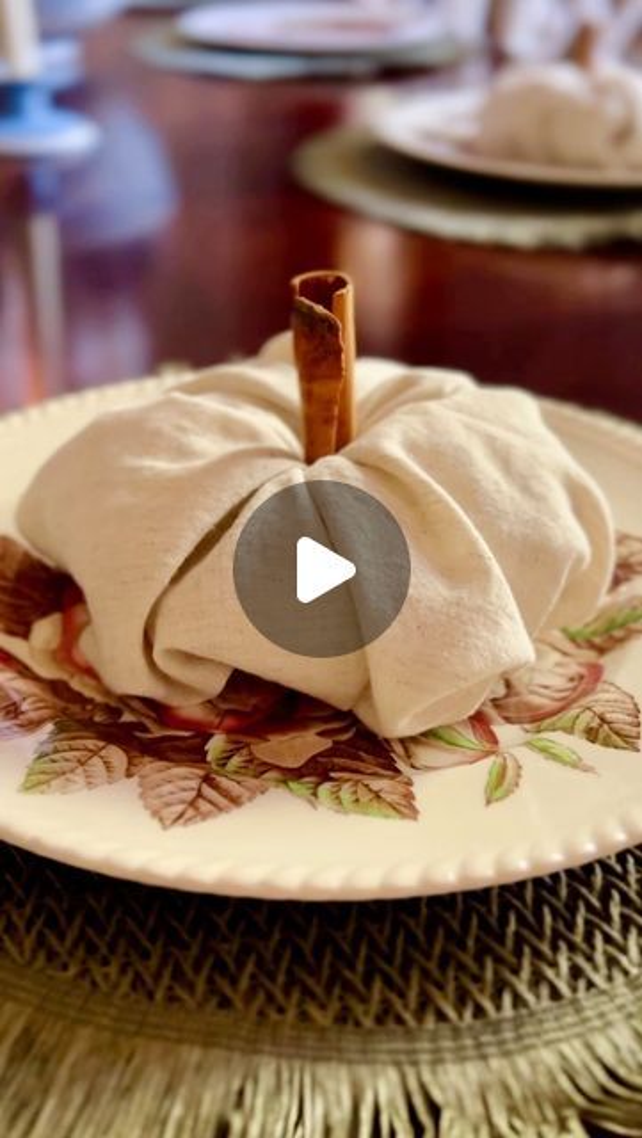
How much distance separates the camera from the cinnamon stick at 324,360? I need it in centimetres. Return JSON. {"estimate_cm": 57.1}
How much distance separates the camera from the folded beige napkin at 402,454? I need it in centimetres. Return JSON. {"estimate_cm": 56.4}
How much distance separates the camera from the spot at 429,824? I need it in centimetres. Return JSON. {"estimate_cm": 51.2}
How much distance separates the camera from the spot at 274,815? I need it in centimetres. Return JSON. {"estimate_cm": 51.8}
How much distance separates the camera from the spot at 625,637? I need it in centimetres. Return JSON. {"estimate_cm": 60.4}
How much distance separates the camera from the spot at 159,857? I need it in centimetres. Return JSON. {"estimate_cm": 49.4}
